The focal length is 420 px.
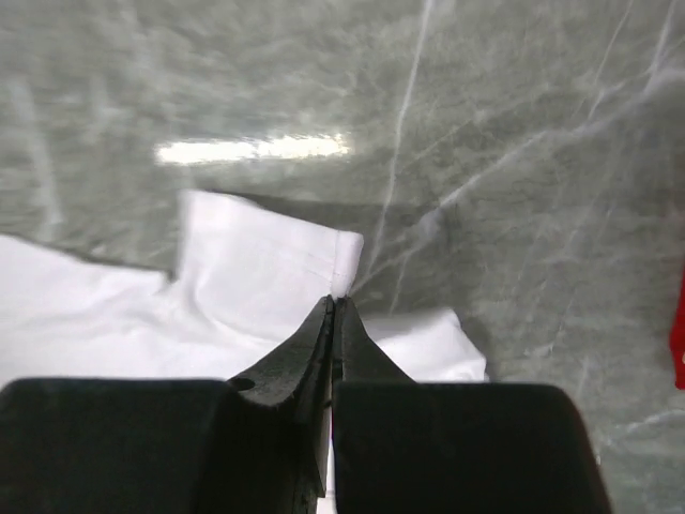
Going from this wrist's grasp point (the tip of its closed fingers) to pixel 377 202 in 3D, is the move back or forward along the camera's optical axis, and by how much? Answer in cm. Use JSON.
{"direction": "forward", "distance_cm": 10.3}

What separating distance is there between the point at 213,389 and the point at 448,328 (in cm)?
23.6

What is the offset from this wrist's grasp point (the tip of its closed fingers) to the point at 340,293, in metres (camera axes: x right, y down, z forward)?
(0.002, -0.004, 0.002)

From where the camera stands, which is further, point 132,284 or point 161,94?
point 132,284

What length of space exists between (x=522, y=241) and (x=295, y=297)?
0.474 ft

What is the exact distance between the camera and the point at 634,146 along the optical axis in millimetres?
219

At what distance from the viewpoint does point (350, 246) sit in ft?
0.525

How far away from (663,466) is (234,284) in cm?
29.4

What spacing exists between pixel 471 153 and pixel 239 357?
0.205m

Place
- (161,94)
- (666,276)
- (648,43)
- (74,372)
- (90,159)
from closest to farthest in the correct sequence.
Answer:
(648,43) < (666,276) < (161,94) < (90,159) < (74,372)

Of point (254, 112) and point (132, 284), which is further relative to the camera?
point (132, 284)

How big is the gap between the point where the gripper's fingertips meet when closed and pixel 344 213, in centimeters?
11.7

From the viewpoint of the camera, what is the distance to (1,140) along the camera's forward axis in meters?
0.292

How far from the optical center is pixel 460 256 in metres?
0.250

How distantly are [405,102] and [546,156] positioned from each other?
83 mm

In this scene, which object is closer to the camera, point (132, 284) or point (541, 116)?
point (541, 116)

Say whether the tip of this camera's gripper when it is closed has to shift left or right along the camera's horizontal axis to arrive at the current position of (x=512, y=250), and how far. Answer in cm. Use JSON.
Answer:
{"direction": "right", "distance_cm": 9.9}

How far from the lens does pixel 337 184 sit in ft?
0.833

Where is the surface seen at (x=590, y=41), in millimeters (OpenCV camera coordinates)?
(122, -109, 211)

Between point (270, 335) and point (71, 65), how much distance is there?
21.8cm

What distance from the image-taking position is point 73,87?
0.272m

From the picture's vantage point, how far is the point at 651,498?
0.864 feet

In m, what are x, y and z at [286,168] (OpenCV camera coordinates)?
(-0.040, -0.053, 0.258)

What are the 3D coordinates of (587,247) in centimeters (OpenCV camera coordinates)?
(13.3, -0.4, 23.5)

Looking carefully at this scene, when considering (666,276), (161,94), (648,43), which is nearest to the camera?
(648,43)

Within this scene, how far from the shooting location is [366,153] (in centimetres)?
24.6

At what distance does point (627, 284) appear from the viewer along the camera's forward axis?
236 millimetres
